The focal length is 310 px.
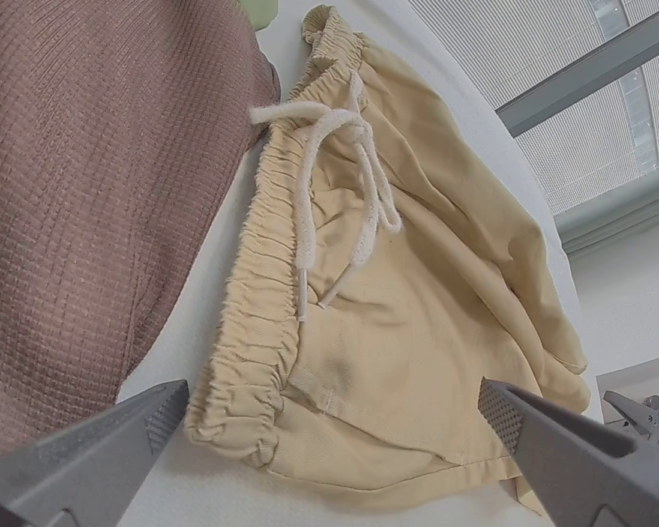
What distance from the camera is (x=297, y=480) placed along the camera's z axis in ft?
0.332

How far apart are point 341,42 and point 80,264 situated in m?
0.183

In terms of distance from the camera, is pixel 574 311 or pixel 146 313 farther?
pixel 574 311

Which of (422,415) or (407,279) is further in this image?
(407,279)

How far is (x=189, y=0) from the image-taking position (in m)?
0.107

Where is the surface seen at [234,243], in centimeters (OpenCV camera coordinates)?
(-3.7, -0.7, 11.8)

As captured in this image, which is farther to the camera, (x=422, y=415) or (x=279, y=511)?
(x=422, y=415)

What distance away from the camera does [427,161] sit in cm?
17.7

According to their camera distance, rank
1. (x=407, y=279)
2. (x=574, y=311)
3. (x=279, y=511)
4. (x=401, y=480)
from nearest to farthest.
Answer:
(x=279, y=511) → (x=401, y=480) → (x=407, y=279) → (x=574, y=311)

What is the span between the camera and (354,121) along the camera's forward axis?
0.448ft

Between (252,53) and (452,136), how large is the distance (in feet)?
0.412

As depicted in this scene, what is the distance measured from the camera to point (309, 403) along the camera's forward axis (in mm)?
110

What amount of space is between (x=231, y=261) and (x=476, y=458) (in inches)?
8.06

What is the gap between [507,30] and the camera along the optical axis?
3.017ft

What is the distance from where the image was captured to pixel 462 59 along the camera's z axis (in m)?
1.062

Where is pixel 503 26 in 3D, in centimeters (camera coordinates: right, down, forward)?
(68.6, -90.8, 90.6)

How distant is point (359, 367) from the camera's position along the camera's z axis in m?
0.132

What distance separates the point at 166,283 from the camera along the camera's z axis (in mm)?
96

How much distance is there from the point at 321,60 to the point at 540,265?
0.225 meters

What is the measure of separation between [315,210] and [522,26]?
139.8cm

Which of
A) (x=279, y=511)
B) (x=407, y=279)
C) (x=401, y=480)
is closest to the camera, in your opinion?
(x=279, y=511)

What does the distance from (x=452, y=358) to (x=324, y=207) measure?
0.140 meters

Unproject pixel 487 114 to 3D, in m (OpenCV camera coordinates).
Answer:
(0.461, -0.425, 0.783)
